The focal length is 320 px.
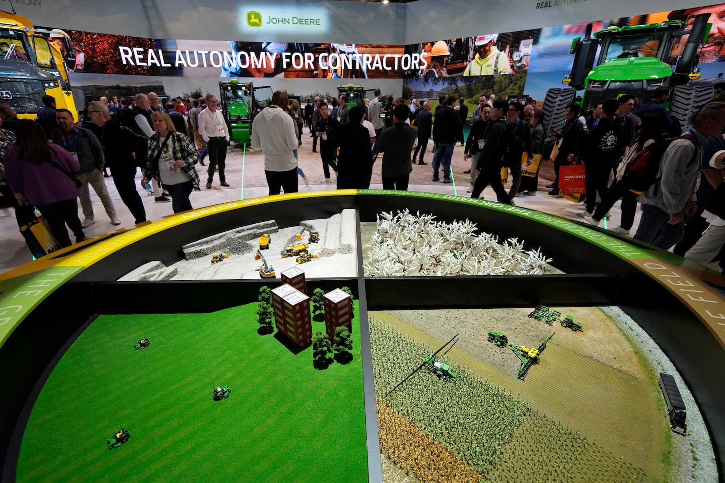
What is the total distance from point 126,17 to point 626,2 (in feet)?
49.7

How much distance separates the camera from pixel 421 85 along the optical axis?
1494 cm

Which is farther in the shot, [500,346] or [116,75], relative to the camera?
[116,75]

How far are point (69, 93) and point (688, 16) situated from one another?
1520cm

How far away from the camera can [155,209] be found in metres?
5.27

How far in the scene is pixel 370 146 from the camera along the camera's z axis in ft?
13.3

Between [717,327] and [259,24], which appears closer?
[717,327]

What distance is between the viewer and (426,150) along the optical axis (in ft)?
35.1

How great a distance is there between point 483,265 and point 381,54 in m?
14.6

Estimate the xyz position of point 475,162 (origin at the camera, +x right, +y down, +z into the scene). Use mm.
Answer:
(2158, -1514, 6090)

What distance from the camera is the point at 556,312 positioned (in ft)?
7.95

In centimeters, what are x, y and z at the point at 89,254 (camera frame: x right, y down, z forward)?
(-198, 9, 232)

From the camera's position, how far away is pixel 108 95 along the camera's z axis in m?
11.4

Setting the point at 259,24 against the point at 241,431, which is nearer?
the point at 241,431

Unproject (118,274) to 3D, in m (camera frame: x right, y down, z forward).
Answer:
(-1.90, 0.26, 2.48)

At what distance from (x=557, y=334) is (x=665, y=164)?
180 centimetres

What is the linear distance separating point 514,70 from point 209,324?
13155 millimetres

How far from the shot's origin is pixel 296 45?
13.7 m

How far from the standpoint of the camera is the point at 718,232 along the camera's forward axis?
8.63ft

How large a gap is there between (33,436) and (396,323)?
1.94 m

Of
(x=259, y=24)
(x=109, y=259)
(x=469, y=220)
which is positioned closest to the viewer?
(x=109, y=259)

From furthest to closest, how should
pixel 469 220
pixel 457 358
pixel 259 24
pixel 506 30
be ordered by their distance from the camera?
pixel 259 24
pixel 506 30
pixel 469 220
pixel 457 358

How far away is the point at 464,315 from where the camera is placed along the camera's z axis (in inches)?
95.2
